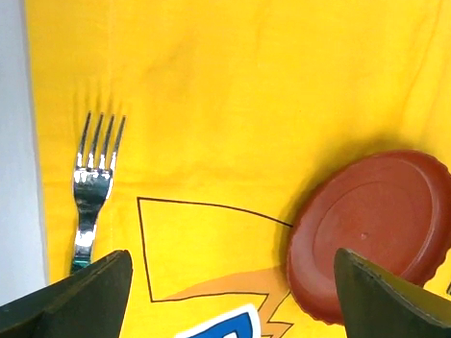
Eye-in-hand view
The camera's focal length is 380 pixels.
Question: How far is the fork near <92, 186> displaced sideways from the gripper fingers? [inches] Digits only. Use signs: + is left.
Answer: 3.5

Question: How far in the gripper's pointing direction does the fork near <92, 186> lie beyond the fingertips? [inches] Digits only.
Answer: 3.3

